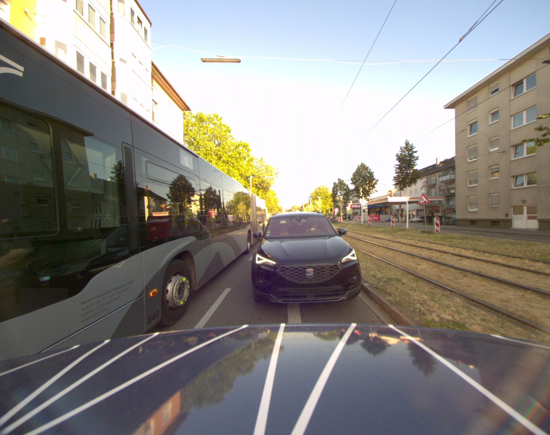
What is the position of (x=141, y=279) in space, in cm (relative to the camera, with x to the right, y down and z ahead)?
(-149, 69, 242)

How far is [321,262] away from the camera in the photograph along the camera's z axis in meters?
3.22

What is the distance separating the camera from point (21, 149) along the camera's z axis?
4.68ft

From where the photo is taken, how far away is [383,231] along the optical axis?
18.5 meters

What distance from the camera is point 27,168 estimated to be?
145 centimetres

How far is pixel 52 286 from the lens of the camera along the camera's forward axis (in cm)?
177

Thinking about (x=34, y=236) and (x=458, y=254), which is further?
(x=458, y=254)

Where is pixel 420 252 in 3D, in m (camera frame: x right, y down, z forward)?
(6.24, 1.48, 8.67)

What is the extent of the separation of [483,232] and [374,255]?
17200 mm

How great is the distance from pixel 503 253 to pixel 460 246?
6.06 ft

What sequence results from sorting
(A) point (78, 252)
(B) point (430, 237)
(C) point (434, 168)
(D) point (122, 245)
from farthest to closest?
(C) point (434, 168) > (B) point (430, 237) > (D) point (122, 245) > (A) point (78, 252)

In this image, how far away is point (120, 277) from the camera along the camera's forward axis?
2118mm

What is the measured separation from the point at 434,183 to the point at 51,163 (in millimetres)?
61934

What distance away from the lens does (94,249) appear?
1.90 meters

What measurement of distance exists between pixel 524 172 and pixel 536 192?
2031mm

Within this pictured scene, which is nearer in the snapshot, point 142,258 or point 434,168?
point 142,258

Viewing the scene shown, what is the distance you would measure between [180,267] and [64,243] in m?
1.95

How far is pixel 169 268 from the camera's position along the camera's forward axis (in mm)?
2979

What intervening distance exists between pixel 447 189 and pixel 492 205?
29962 millimetres

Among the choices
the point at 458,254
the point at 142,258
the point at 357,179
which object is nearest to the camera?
the point at 142,258

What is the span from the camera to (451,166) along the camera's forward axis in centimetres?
4201

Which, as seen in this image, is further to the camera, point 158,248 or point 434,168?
point 434,168

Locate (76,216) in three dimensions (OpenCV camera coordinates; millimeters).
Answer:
(-1727, -10, 1908)
